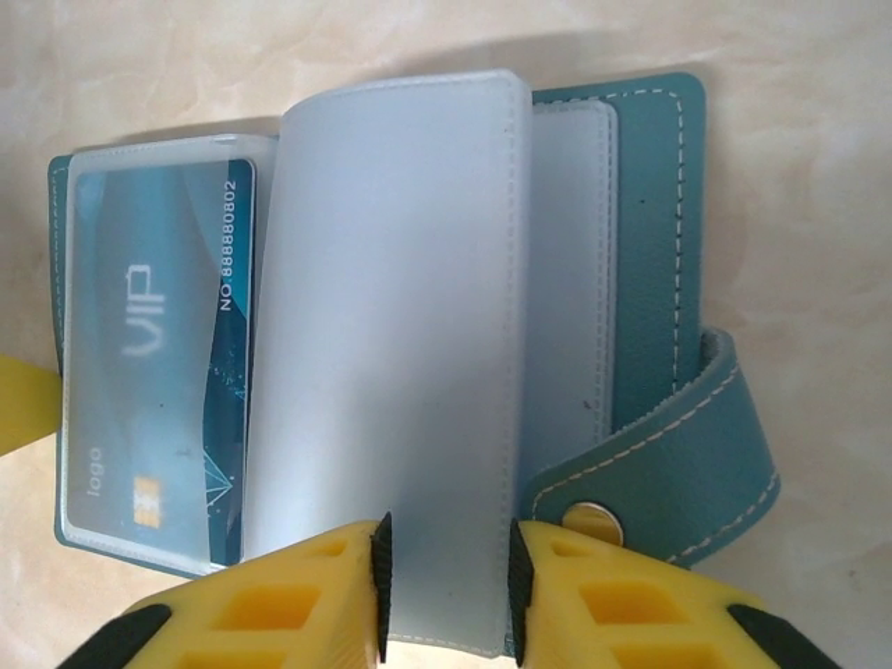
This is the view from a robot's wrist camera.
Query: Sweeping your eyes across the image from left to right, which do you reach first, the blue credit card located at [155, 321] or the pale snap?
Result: The blue credit card
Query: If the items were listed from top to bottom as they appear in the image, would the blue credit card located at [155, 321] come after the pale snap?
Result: No
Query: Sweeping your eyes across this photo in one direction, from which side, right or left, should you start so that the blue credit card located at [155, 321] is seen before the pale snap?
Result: Left
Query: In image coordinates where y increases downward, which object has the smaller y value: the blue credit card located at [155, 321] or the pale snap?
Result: The blue credit card
